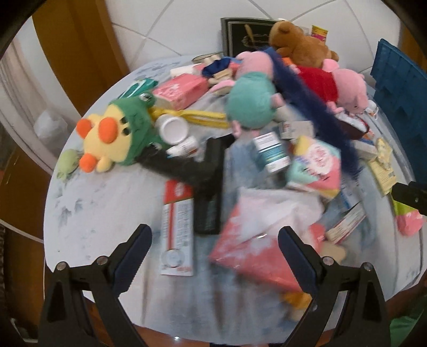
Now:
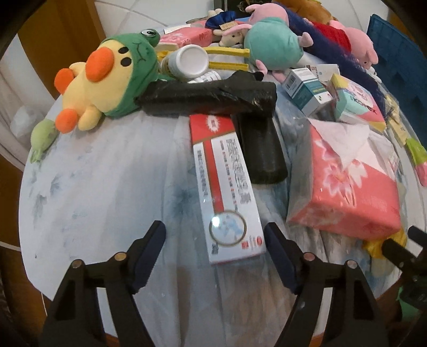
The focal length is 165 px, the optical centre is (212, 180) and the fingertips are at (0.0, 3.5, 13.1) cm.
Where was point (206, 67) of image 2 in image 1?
[186, 134]
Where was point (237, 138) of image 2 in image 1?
[192, 203]
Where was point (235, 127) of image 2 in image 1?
[192, 195]
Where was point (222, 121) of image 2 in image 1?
[185, 188]
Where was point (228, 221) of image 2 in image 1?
[174, 254]
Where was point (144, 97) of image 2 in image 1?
[140, 158]
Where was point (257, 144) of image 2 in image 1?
[199, 211]
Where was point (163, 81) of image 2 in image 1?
[154, 146]
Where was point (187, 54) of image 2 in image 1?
[168, 127]
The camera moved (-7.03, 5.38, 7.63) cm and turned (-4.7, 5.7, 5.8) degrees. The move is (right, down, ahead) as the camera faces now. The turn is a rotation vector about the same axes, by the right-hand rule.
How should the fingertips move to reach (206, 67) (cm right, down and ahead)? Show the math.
In image 1: (186, 134)
Lens distortion: too large to triangulate
Depth by eye ≈ 17.4 cm
Right of the camera ≈ -0.8 cm
Down from the camera ≈ -14.5 cm
From the fingertips = (right, down, depth) - fingertips = (-0.8, -14.5, 17.4) - (0.0, 3.5, 13.1) = (-0.8, -18.0, 4.3) cm
Between the fingers? no
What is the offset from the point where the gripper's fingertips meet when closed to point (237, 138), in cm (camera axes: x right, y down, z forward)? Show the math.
In image 1: (192, 203)
Lens distortion: small
Without the rotation = (192, 203) rotated by (4.7, -5.7, -5.8) degrees = (177, 192)
Disparity in x = 177 - 237 = -60 px
Pixels from centre = 177 - 212 = -35 px
Depth = (focal length * move right - pixels from centre * move ahead) / disparity = (165 * (-7.03) - (-35) * 7.63) / (-60) = (-1159.95 - (-267.05)) / (-60) = -892.9 / (-60) = 14.9 cm
Right of the camera ≈ 2.3 cm
Down from the camera ≈ -4.0 cm
From the fingertips = (right, down, depth) - fingertips = (2.3, -4.0, 14.9) - (0.0, 3.5, 13.1) = (2.3, -7.5, 1.8) cm
Between the fingers? no
